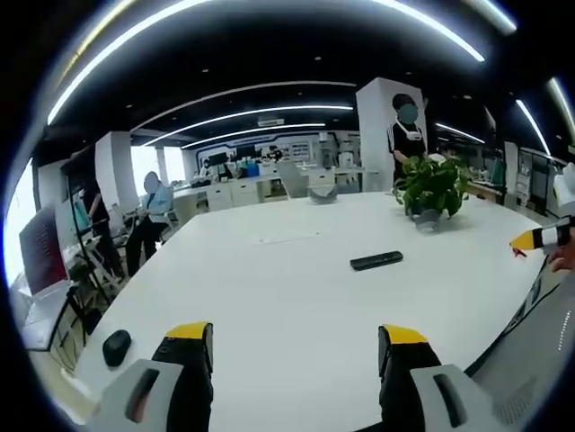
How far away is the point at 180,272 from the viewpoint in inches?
19.66

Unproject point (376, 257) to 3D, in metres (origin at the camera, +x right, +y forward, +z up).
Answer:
(0.211, 0.473, -0.071)

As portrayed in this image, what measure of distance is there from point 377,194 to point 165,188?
235.8 cm

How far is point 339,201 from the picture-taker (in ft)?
3.484

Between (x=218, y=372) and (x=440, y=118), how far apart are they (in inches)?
167.76

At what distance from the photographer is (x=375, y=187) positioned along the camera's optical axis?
2870 mm

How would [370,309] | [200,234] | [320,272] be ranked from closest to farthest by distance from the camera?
[370,309] < [320,272] < [200,234]

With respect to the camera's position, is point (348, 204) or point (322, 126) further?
point (322, 126)

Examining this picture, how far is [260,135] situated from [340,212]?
17.137ft

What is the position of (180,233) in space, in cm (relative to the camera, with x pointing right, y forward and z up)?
(-59.5, 83.2, -1.2)

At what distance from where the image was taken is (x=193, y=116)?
3443mm

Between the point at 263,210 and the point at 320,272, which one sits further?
the point at 263,210

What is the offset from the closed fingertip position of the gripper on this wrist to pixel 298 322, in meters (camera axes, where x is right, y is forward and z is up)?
(0.005, 0.192, -0.115)

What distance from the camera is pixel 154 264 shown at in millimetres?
553

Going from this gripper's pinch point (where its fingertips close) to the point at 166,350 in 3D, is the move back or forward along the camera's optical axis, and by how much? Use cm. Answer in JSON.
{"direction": "back", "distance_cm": 6.2}

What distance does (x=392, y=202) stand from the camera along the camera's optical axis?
0.972 m

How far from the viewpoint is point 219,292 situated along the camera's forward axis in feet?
1.334

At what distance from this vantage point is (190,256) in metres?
0.587

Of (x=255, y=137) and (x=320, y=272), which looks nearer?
(x=320, y=272)

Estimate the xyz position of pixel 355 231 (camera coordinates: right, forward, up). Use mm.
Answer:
(207, 660, -2)

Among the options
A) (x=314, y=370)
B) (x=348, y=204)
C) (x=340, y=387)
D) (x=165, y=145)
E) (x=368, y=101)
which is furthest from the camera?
(x=165, y=145)

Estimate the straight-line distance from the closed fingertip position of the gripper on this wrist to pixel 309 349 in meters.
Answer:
0.193

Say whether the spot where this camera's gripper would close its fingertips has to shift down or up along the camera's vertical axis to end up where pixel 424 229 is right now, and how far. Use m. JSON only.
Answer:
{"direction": "up", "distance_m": 0.055}

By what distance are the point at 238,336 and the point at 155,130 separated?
5575mm

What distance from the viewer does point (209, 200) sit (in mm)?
2644

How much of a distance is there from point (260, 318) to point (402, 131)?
5.340ft

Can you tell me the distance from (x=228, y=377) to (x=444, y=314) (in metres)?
0.393
